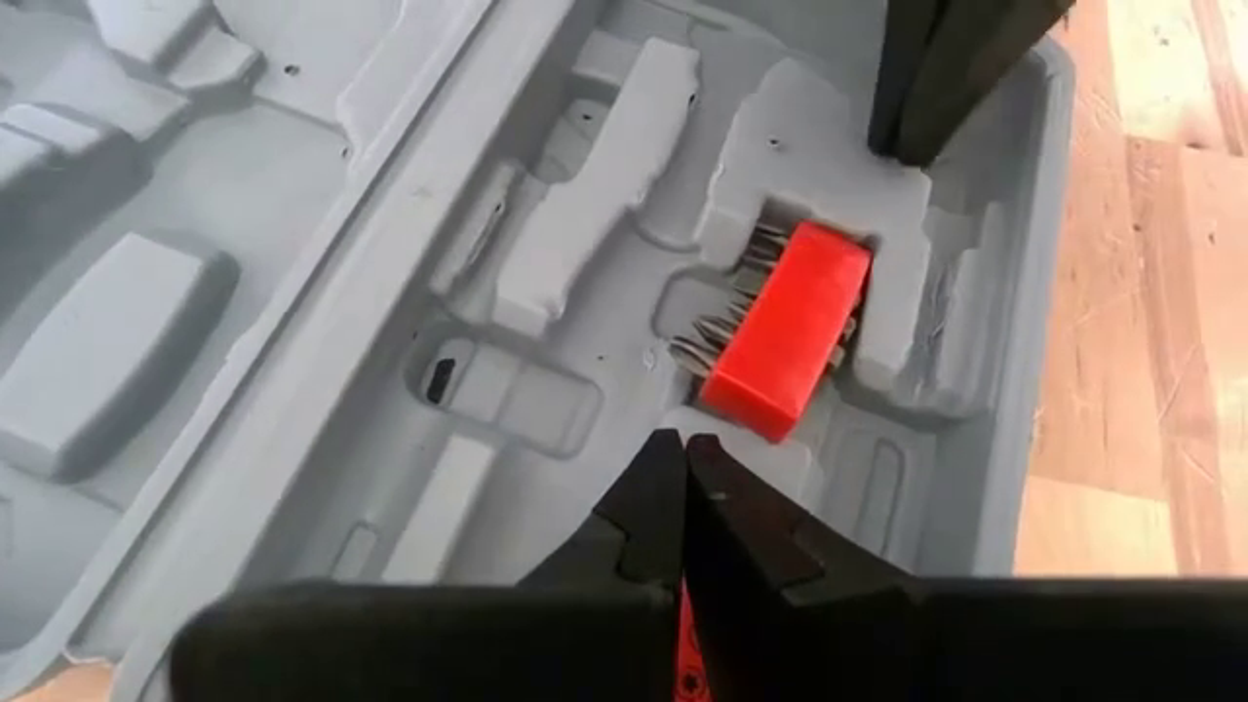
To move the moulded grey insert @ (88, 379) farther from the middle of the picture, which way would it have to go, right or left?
left
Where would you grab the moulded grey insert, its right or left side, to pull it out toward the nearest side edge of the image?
left
